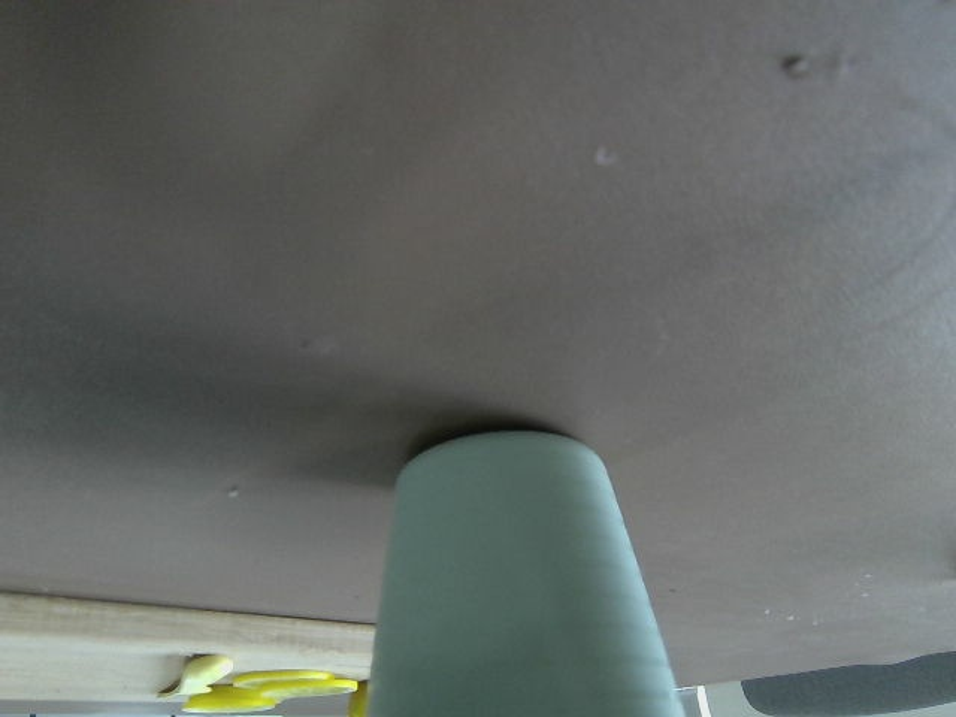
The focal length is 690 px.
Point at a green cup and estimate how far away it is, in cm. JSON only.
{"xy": [516, 613], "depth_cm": 14.0}
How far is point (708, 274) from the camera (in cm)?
12.3
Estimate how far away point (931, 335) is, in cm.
14.5
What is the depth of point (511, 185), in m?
0.101
